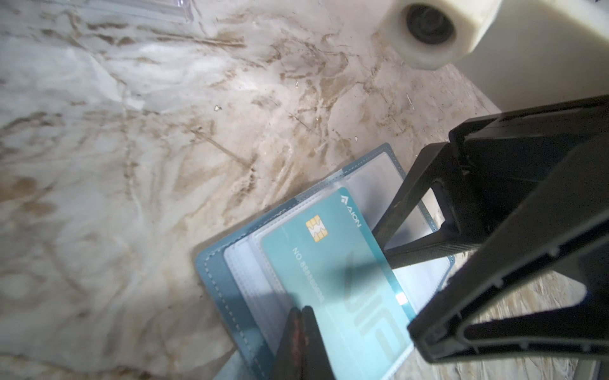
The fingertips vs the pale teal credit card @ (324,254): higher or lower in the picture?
Lower.
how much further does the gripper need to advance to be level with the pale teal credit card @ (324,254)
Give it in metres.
0.021 m.
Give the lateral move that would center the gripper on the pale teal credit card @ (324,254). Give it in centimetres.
1.2 cm right.
